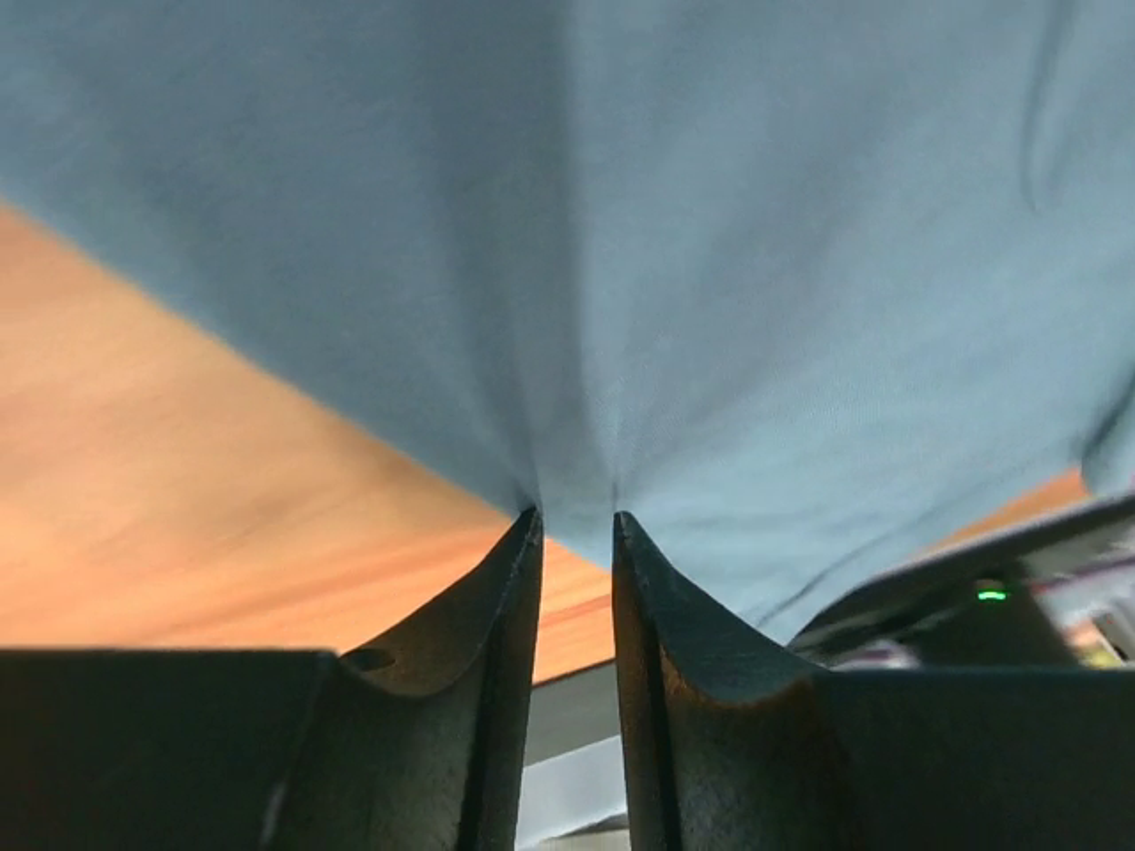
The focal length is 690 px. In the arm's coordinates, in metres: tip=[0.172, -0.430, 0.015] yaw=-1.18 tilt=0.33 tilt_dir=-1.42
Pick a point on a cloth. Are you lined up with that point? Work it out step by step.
Cloth: pixel (763, 275)
Going straight down, the gripper lands at: (568, 508)
Error right in the image ≈ 0.034 m
Error up in the image ≈ 0.056 m
Image right, in the arm's axes = (cos(yaw), sin(yaw)) = (cos(-1.18), sin(-1.18)) = (0.381, -0.925)
Image up, in the arm's axes = (-sin(yaw), cos(yaw)) = (0.925, 0.381)
Move = error right * image right + error up * image up = 0.034 * (0.381, -0.925) + 0.056 * (0.925, 0.381) = (0.065, -0.010) m
Target = tip + move = (0.172, -0.430) + (0.065, -0.010) = (0.237, -0.440) m
Distance to move = sqrt(0.065^2 + (-0.010)^2) = 0.066 m
Lined up (within 0.02 m)? 0.066 >= 0.02, so no
